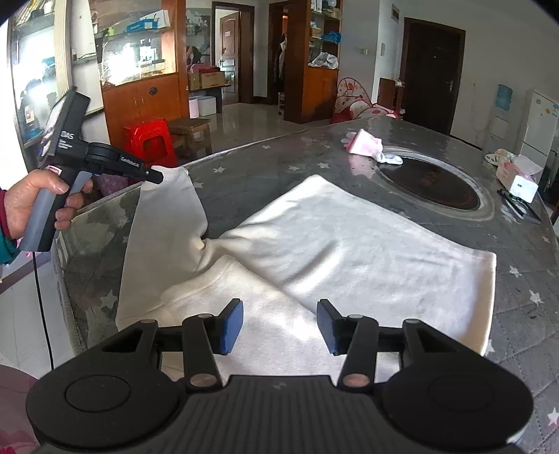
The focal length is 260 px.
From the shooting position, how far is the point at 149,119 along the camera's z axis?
164.2 centimetres

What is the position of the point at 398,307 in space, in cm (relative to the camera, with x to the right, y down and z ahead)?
(10.5, 5.8, 20.6)

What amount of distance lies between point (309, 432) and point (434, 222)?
14.26 inches

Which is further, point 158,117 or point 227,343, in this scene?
point 158,117

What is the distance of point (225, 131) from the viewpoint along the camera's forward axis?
303.3 cm

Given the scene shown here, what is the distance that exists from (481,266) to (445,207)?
0.155m

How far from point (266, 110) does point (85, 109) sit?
14.231 ft

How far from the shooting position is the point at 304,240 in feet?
0.897

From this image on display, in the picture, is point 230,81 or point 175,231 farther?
point 230,81

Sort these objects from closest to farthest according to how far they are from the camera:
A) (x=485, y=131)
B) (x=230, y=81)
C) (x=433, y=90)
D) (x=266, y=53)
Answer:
(x=485, y=131) → (x=433, y=90) → (x=266, y=53) → (x=230, y=81)

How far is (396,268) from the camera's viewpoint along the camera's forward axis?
243mm

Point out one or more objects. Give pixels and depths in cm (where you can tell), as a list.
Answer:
- dark round inset (430, 185): 42.4 cm
- grey star-patterned table (266, 168): 43.3 cm
- tissue box (517, 182)

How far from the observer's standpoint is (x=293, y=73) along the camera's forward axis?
2.938 m

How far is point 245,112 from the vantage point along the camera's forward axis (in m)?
3.929

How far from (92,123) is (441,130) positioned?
4673 millimetres

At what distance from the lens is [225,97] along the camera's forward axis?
4335mm

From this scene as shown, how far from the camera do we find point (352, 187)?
389 millimetres

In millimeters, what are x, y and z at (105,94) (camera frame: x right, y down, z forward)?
(-1262, -1070, 1342)
